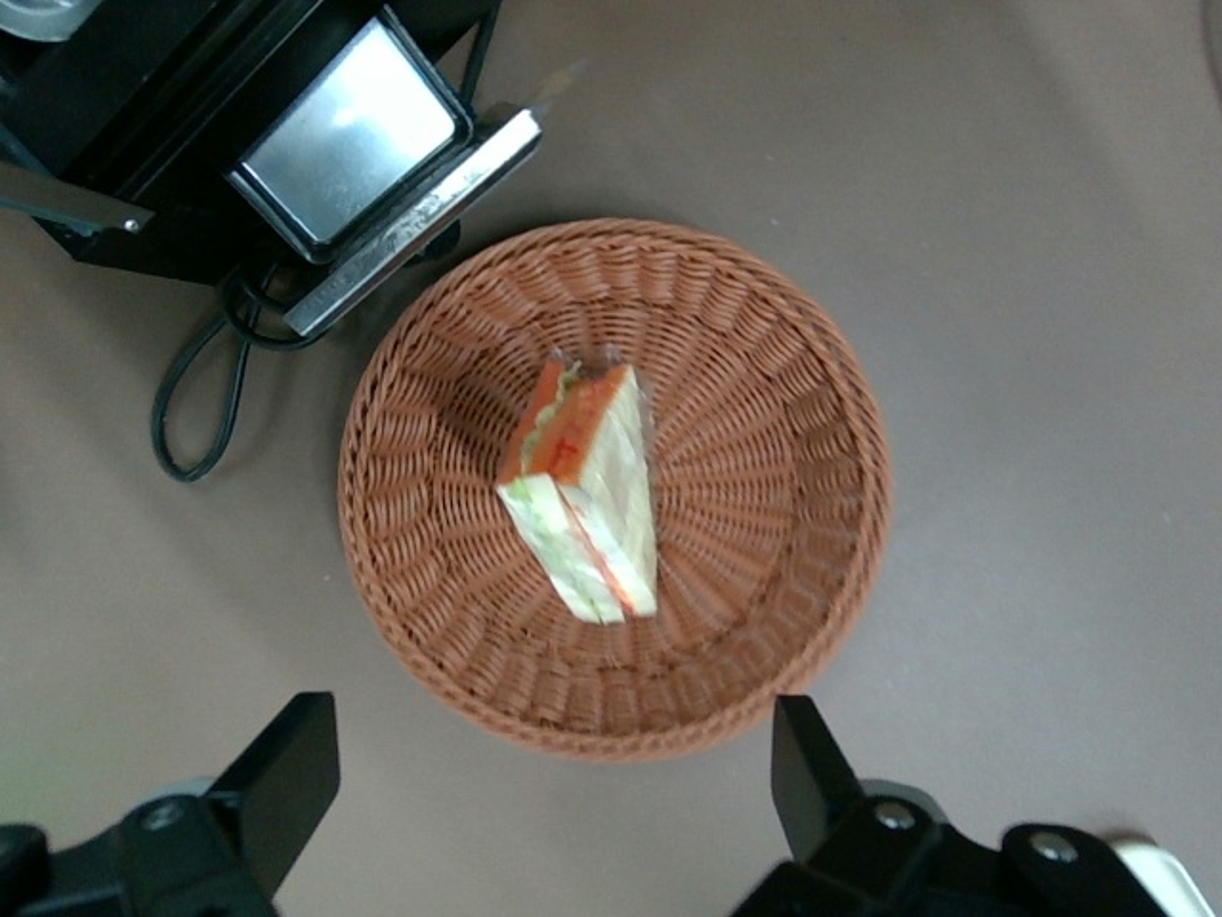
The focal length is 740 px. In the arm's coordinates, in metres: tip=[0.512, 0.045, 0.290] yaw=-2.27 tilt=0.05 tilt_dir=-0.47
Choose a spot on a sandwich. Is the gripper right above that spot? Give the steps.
Sandwich: pixel (583, 497)
Going straight down, the gripper lands at: (591, 535)
Offset right in the picture ~ -0.002 m
Offset up in the picture ~ 0.021 m
Picture right, in the arm's axes = (cos(yaw), sin(yaw)) = (cos(-2.27), sin(-2.27)) = (-0.644, -0.765)
Picture up, in the arm's axes = (-sin(yaw), cos(yaw)) = (0.765, -0.644)
Move = offset right * picture right + offset up * picture up = -0.002 * (-0.644, -0.765) + 0.021 * (0.765, -0.644) = (0.017, -0.012) m
Target = tip + move = (0.512, 0.045) + (0.017, -0.012) = (0.529, 0.033) m
Distance to move = sqrt(0.017**2 + (-0.012)**2) = 0.021 m
Lined up (within 0.02 m)? 0.021 >= 0.02, so no
